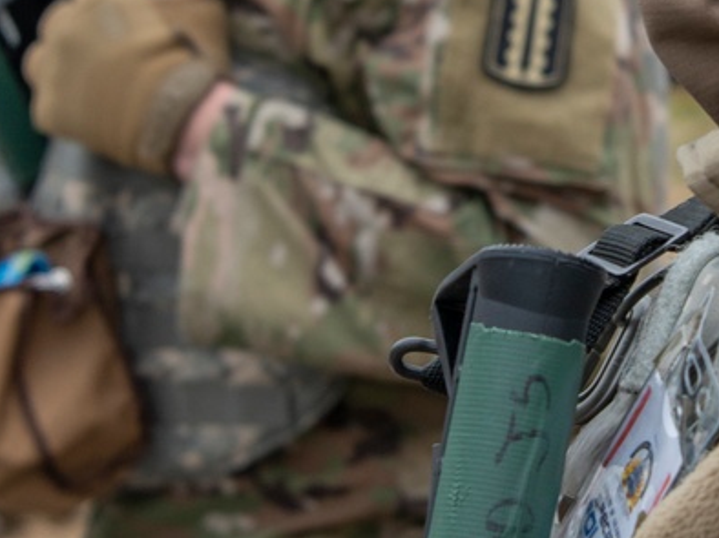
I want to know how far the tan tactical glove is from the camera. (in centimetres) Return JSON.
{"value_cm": 232}
